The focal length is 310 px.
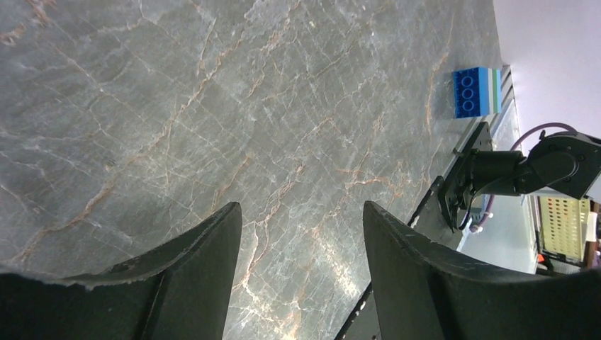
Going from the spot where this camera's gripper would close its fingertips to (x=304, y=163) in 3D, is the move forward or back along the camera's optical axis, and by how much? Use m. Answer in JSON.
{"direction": "forward", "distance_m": 0.078}

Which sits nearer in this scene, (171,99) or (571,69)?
(171,99)

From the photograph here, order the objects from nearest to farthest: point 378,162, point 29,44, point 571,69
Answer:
point 29,44 < point 378,162 < point 571,69

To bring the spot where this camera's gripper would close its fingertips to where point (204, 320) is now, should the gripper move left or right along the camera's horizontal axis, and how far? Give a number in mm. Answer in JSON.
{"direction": "left", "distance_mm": 29}

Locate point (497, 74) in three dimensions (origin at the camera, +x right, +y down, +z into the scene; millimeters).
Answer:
(281, -141, 445)

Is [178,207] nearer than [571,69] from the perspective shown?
Yes

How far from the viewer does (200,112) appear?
171mm

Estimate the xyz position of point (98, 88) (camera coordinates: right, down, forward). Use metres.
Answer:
(-0.094, -0.037, 0.137)

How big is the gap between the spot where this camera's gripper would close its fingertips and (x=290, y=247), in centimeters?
8.0

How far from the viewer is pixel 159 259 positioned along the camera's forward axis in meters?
0.082

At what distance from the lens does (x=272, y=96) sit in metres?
0.205

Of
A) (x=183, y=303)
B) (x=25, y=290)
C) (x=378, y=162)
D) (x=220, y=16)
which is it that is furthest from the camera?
(x=378, y=162)

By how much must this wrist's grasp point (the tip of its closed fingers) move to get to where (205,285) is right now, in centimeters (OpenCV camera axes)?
(-2.9, 1.7, -5.4)

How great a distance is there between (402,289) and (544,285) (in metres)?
0.054

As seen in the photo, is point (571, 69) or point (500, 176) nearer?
point (500, 176)

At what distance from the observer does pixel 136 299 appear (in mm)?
57

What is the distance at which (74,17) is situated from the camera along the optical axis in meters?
0.131

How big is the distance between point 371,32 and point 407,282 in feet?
0.829

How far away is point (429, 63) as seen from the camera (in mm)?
363

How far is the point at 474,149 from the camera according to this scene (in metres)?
0.441

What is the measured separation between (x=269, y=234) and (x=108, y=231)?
0.310 ft

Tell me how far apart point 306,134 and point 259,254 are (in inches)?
3.59

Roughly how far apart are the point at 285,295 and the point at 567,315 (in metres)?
0.199

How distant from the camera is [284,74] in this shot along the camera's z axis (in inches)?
8.33

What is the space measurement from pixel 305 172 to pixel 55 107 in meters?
0.147

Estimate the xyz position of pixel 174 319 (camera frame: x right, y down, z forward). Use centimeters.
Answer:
(-3.1, 3.6, 7.3)

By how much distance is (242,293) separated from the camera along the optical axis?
19.3 centimetres
